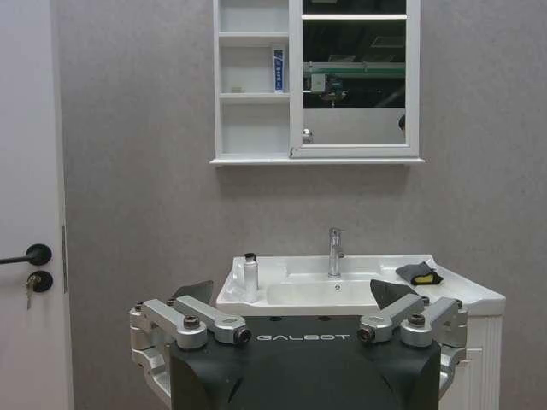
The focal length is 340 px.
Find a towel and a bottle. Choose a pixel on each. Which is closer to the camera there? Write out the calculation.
Towel: pixel (419, 273), depth ≈ 118.6 cm
Bottle: pixel (250, 275), depth ≈ 100.1 cm
Comparison: 100.1 < 118.6
Closer: bottle
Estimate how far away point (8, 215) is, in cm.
76.8
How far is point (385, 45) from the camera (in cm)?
122.6
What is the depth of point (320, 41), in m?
1.221
